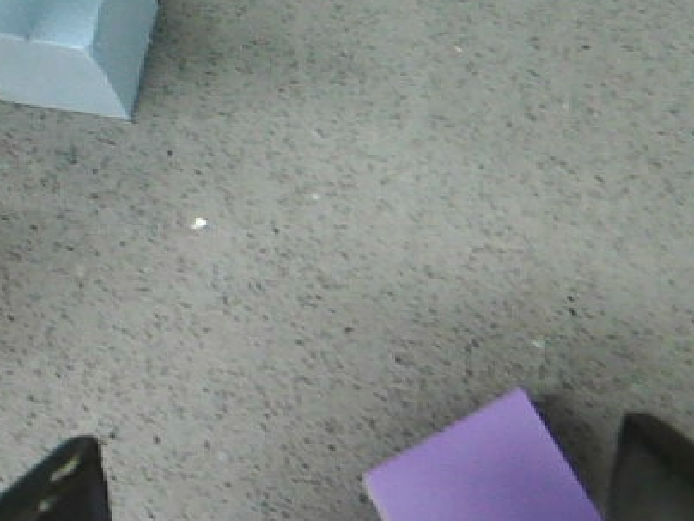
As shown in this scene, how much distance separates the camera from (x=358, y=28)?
1.310 ft

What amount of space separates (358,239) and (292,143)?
54 millimetres

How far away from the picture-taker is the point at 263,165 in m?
0.378

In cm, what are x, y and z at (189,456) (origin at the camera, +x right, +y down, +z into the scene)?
(-6.3, 7.8, 34.0)

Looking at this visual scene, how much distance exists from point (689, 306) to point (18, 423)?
11.06 inches

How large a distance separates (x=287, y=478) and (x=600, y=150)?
0.648 ft

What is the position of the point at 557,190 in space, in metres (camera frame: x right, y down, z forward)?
(0.093, -0.031, 0.373)

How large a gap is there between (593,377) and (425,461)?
0.341 feet

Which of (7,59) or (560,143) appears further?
(560,143)

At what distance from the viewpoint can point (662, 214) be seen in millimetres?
369

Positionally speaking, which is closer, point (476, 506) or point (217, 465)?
point (476, 506)

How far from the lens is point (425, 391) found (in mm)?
347

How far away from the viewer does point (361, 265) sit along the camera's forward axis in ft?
1.192

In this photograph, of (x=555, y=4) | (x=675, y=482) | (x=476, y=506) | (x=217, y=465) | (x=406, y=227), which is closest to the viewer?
(x=675, y=482)

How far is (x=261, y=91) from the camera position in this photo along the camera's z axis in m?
0.389

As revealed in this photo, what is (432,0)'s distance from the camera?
0.403 m

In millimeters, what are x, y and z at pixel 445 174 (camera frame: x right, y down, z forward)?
(44, -38, 376)

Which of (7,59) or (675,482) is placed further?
(7,59)

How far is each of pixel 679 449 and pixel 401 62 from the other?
313mm

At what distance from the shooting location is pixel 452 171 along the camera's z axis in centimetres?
37.6

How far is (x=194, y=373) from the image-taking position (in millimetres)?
350

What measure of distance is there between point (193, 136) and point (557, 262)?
0.171 metres

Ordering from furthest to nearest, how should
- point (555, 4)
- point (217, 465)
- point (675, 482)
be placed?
point (555, 4), point (217, 465), point (675, 482)
